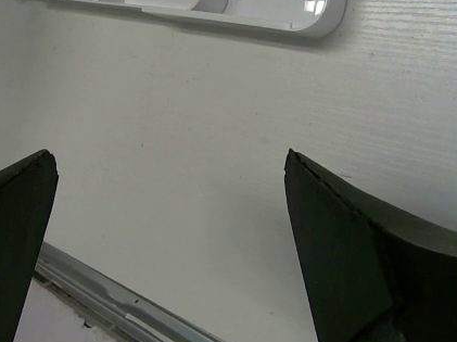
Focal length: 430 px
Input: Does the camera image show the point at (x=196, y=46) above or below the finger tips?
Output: Above
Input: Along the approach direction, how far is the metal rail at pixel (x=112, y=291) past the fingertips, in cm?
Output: Roughly 4.0 cm
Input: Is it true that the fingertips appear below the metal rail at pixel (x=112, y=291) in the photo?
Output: No
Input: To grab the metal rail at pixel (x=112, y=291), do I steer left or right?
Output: Left
